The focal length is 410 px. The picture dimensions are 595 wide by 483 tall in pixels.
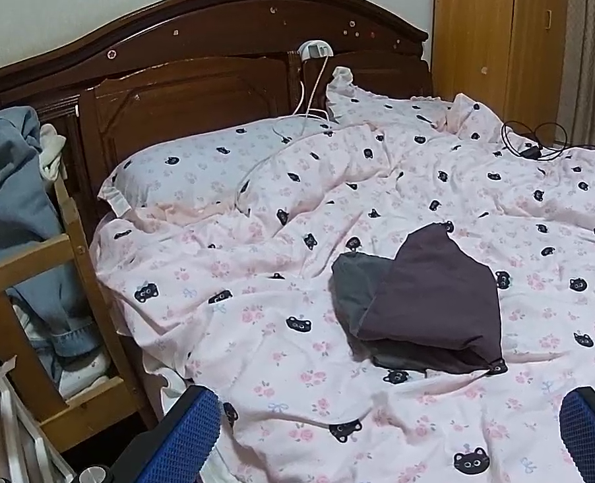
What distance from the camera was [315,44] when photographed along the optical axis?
50.10 inches

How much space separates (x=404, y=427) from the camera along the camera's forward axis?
33.3 centimetres

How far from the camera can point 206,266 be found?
21.59 inches

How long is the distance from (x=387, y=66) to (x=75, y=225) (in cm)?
138.4

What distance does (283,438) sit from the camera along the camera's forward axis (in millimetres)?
347

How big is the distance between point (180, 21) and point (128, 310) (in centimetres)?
92.1

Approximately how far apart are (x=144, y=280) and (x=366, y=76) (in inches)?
47.64

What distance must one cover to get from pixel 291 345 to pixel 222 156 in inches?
22.52

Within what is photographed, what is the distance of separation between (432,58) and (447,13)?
9.31 inches

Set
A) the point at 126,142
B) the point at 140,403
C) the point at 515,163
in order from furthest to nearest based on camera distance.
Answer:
the point at 126,142, the point at 515,163, the point at 140,403

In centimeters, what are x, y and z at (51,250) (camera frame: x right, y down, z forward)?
(-32.0, 0.4, 45.2)

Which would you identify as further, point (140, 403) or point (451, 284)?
point (140, 403)

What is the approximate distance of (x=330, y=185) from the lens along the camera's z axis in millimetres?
870

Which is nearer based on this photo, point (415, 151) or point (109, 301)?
point (109, 301)

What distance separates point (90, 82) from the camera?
3.133 feet

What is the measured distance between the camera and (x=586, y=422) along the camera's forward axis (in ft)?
0.254

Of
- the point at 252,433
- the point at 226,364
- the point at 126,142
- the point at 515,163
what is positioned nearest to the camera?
the point at 252,433

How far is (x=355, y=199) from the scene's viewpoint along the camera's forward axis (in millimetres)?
832

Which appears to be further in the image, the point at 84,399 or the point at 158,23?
the point at 158,23

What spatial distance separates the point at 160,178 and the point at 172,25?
1.848ft

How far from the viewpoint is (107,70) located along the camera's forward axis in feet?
3.187

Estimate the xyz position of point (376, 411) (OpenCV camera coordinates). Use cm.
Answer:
(7.1, 16.1, 35.5)

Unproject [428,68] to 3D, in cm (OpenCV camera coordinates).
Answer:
(55.5, -79.5, 165.4)
